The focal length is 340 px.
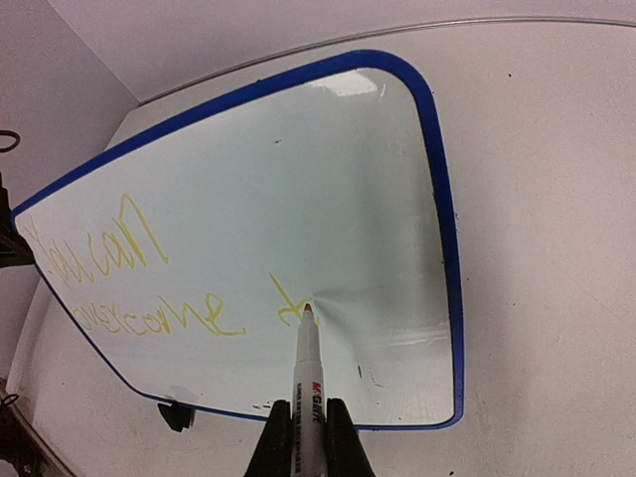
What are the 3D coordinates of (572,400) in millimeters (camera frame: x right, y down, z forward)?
(182, 113, 171)

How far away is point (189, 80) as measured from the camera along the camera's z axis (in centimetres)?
70.3

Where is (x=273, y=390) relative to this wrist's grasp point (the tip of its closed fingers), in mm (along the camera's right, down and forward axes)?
(-27, 47, 113)

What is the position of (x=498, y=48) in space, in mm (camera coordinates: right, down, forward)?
(247, -252, 357)

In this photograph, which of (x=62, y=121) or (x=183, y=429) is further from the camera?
(x=62, y=121)

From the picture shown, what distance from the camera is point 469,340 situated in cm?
22.6

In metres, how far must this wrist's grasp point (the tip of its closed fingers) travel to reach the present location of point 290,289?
0.067

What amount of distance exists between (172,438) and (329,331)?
23.9 centimetres

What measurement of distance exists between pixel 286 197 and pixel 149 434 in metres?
0.314

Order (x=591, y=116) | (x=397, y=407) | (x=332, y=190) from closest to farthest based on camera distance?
(x=332, y=190), (x=397, y=407), (x=591, y=116)

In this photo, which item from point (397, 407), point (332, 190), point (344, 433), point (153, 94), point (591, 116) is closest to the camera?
point (344, 433)

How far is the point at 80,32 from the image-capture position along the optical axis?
58.2 cm

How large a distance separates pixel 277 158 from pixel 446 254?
0.073 metres

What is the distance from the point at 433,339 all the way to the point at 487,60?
0.379 m

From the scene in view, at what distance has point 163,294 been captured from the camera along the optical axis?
0.184m

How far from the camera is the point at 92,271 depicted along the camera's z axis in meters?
0.195

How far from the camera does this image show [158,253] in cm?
16.5

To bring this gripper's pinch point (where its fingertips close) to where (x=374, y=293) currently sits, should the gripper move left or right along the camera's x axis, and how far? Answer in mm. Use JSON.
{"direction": "right", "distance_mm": 25}

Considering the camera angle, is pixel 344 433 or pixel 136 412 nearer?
pixel 344 433

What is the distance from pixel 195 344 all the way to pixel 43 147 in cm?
67.8

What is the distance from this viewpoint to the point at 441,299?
0.448 ft

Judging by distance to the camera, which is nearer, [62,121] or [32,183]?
[32,183]

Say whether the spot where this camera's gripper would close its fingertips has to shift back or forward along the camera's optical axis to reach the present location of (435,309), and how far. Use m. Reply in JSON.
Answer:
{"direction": "forward", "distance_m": 0.046}

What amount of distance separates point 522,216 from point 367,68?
227 millimetres

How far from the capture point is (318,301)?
0.503ft

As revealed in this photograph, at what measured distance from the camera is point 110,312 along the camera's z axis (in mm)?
216

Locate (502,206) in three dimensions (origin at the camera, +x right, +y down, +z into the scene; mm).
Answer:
(165, -28, 263)
